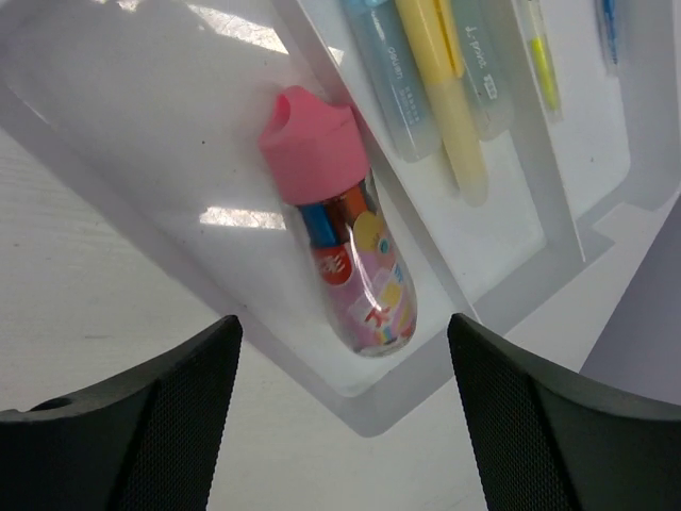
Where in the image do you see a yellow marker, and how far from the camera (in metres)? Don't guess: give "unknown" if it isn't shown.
(442, 95), 0.191 m
